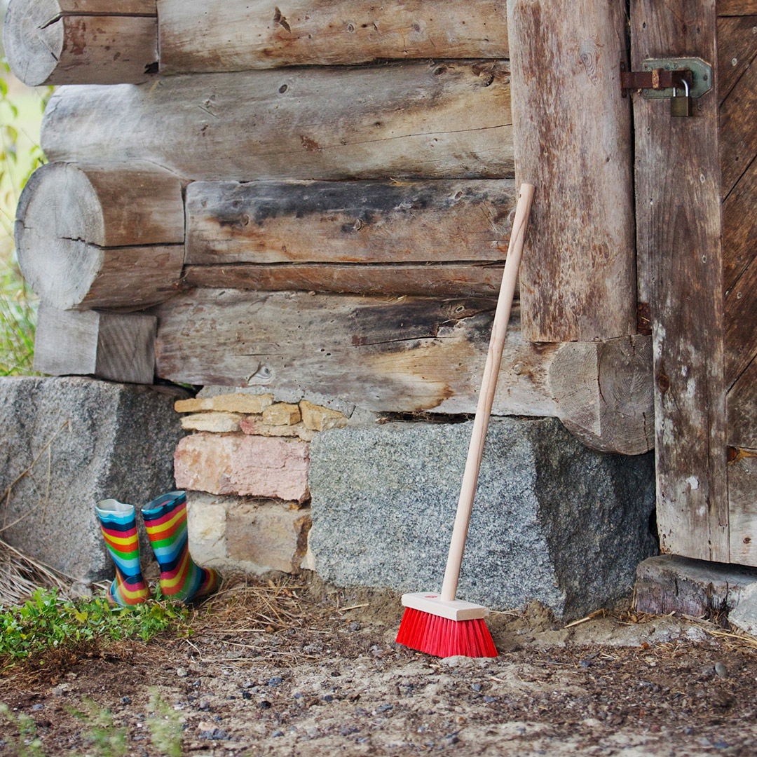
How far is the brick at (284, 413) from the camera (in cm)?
322.5
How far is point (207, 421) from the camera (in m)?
3.40
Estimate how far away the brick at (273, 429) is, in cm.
326.2
